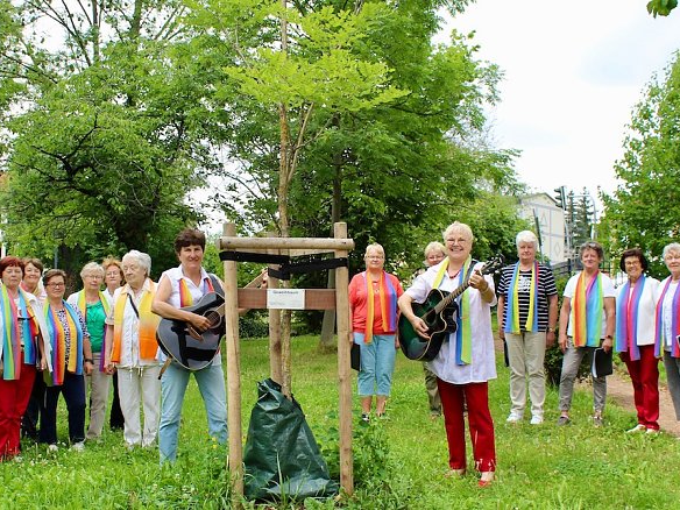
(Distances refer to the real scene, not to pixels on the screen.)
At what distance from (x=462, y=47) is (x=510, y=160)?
378 centimetres

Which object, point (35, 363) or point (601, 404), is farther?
point (601, 404)

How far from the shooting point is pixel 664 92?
15483mm

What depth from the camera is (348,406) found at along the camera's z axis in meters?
4.67

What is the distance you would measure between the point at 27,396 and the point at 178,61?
9573 millimetres

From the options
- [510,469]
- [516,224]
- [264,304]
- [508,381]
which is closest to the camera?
[264,304]

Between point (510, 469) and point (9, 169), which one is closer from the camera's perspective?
point (510, 469)

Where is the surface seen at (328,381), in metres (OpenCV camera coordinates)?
(-0.19, 2.16, 13.24)

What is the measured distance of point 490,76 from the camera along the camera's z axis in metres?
17.6

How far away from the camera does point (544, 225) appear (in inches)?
1669

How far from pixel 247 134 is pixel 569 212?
196 feet

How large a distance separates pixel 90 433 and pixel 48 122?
32.2 feet

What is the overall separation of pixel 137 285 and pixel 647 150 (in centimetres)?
1074

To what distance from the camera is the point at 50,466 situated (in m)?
6.28

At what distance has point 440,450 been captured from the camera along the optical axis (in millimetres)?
6880

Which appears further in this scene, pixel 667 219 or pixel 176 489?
pixel 667 219

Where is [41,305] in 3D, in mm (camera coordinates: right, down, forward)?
(-2856, 484, 7319)

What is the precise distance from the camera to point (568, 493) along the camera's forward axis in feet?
17.5

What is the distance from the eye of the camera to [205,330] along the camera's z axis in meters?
5.47

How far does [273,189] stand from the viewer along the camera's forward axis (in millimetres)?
17768

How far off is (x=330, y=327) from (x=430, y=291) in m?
14.4

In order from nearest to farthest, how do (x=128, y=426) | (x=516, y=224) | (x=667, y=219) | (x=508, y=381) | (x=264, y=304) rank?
(x=264, y=304)
(x=128, y=426)
(x=508, y=381)
(x=667, y=219)
(x=516, y=224)

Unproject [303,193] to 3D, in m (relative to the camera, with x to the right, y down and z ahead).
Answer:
(-0.83, -1.39, 17.58)
